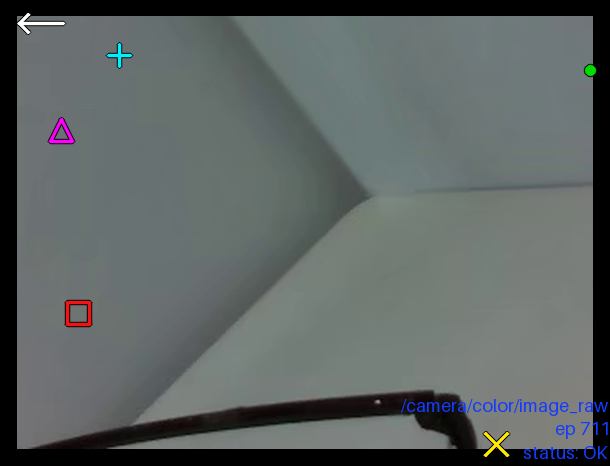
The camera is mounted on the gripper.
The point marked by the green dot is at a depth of 60.9 cm.
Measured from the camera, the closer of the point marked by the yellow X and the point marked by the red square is the point marked by the yellow X.
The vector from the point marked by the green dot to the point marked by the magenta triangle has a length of 39.6 cm.
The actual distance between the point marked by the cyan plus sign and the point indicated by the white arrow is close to 8.2 cm.
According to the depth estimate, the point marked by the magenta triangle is 79.9 cm from the camera.
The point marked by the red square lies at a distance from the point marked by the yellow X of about 38.9 cm.
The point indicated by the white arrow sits 78.0 cm from the camera.
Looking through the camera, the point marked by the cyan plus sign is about 82.6 cm away.
